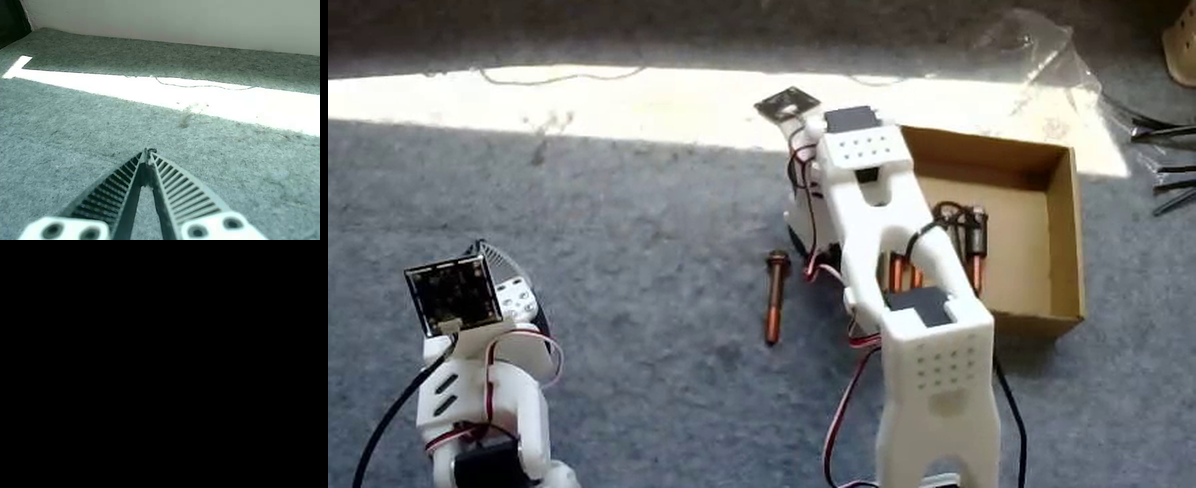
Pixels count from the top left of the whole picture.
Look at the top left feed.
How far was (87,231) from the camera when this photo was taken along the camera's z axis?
69mm

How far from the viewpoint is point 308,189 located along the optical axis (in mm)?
215

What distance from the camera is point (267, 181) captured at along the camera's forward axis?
22.3 centimetres

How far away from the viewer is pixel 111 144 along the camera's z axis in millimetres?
268

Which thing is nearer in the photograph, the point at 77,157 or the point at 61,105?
the point at 77,157

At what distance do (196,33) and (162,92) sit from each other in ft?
0.571

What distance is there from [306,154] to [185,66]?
0.739ft

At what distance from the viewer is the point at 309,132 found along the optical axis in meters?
0.269

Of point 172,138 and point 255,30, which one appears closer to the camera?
point 172,138

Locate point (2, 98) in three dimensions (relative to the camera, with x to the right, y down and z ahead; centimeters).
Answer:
(-24.3, -3.3, 34.8)

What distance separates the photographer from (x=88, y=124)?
0.971ft

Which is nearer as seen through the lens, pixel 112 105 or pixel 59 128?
pixel 59 128

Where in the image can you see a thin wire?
[200,86]

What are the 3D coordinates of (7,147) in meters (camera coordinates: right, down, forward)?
(-0.185, 0.033, 0.274)

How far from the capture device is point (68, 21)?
0.510 metres

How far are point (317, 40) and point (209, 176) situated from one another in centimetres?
32.9

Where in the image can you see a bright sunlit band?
[235,102]

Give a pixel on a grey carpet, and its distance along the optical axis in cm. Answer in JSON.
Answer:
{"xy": [75, 130], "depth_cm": 28.9}

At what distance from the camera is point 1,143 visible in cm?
28.0

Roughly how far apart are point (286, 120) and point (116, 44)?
1.139 ft
